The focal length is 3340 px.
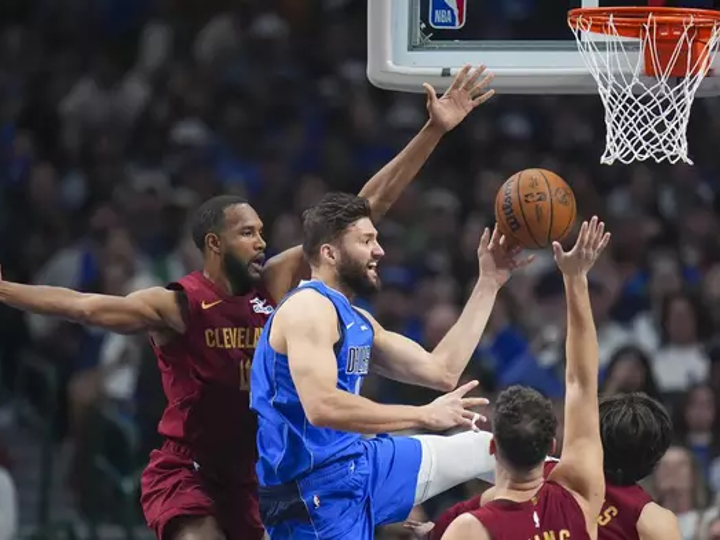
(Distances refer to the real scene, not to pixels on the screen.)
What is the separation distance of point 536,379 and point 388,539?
2994mm

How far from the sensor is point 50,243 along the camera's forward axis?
23098mm

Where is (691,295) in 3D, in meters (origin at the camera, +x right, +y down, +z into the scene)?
(2.13, 0.16, 21.37)

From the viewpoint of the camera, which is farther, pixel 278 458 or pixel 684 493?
pixel 684 493

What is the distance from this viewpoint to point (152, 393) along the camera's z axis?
2035 centimetres

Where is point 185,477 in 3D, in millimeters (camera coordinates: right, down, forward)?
(-705, 836, 13462)

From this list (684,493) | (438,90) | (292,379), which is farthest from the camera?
(684,493)

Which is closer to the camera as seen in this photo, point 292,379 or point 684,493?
point 292,379

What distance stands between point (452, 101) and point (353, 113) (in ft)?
37.7

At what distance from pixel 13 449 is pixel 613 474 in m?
11.3

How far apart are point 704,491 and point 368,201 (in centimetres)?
612

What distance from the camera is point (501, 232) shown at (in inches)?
506

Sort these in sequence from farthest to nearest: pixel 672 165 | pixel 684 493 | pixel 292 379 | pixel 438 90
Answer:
1. pixel 672 165
2. pixel 684 493
3. pixel 438 90
4. pixel 292 379

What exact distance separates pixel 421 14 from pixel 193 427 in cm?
231

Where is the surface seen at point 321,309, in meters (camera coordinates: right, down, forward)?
(-0.13, 0.14, 11.58)

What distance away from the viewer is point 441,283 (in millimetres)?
21530

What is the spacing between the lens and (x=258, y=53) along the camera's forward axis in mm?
26330

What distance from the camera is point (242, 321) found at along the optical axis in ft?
44.3

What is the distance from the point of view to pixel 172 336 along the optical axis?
44.3ft

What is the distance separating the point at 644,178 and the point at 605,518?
13549 millimetres

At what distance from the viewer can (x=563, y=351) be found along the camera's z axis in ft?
66.3

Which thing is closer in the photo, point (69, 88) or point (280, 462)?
point (280, 462)

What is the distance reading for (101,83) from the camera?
85.1ft
